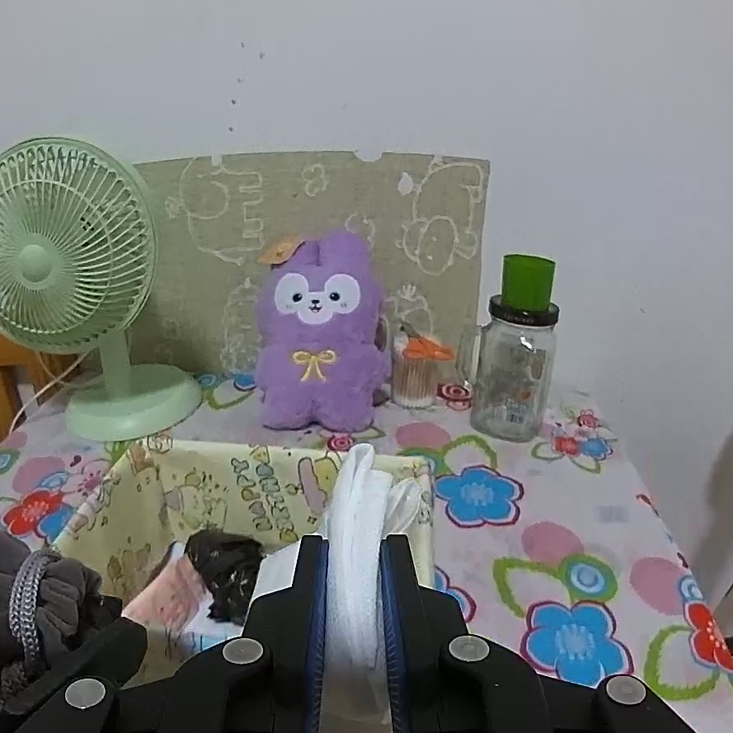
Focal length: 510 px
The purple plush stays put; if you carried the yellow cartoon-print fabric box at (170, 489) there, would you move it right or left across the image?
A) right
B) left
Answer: A)
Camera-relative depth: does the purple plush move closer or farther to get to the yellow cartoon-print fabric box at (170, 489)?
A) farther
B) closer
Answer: B)
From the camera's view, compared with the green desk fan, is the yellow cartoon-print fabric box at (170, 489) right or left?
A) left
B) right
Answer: B)
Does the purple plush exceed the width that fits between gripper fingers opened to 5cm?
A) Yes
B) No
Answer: A)
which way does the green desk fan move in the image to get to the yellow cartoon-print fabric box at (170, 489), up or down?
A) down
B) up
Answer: A)
